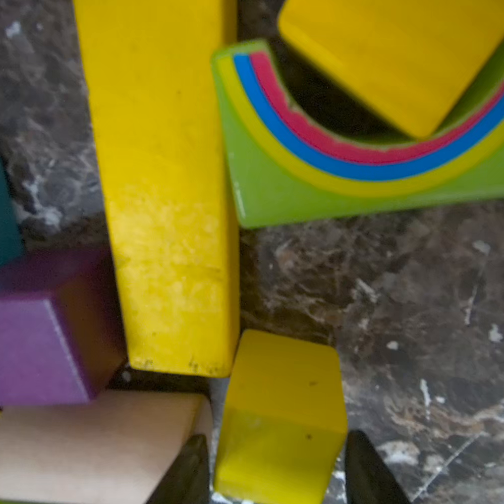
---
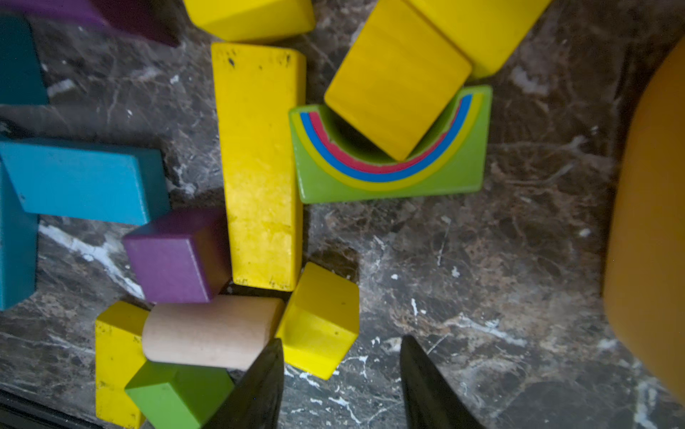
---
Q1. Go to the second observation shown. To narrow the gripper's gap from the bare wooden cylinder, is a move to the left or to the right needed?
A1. left

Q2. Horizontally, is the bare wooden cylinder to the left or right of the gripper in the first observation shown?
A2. left

